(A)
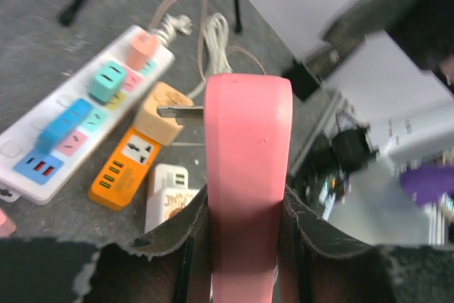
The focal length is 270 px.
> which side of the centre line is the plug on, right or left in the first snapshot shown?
Left
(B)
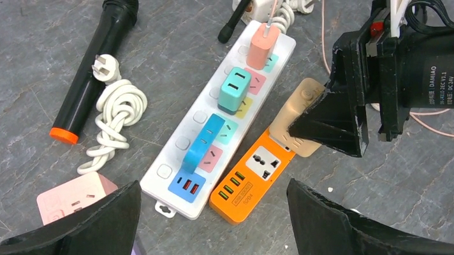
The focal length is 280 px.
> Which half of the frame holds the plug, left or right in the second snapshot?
Left
